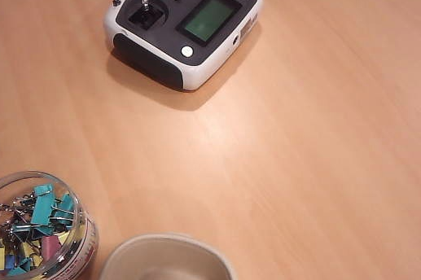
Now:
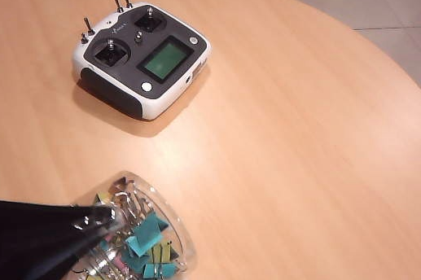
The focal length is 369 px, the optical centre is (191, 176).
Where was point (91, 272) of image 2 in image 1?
moved
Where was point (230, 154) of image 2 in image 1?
[286, 127]
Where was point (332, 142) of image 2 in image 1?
[415, 108]
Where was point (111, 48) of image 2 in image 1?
[147, 8]
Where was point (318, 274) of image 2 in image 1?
[399, 272]
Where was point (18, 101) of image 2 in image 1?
[49, 76]
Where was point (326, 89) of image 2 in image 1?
[405, 44]
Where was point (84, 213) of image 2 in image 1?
moved
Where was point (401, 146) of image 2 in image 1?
out of view
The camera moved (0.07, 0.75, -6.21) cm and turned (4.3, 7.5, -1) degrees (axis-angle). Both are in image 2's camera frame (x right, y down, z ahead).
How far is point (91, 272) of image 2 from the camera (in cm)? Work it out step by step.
Same point in image 1: it moved, so can't triangulate
Depth by eye ≈ 26.6 cm
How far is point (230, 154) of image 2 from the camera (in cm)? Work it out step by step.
Same point in image 1: (286, 127)
Lens distortion: small
Without the rotation = (286, 127) rotated by (-4.3, -7.5, 1) degrees = (236, 157)
Shift in x = 236 - 230 = 6 px, too small to triangulate
Depth by eye ≈ 50.3 cm
